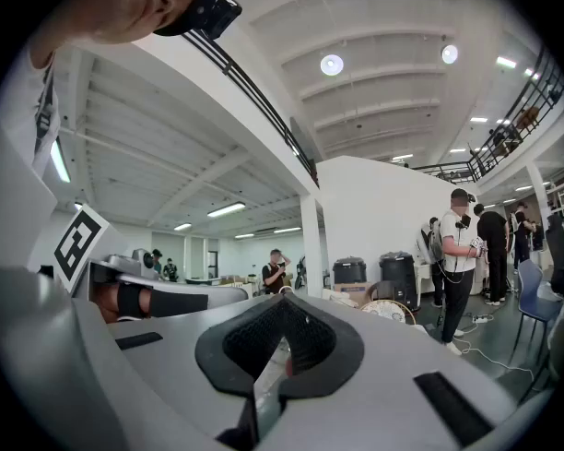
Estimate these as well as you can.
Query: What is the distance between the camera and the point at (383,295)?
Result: Roughly 1.699 metres
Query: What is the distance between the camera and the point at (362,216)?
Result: Roughly 2.834 metres
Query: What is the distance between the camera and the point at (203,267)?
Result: Roughly 5.449 metres
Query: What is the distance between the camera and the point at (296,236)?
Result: Roughly 5.807 metres
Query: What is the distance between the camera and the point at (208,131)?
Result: Roughly 1.305 metres
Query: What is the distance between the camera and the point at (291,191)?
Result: Roughly 2.958 metres
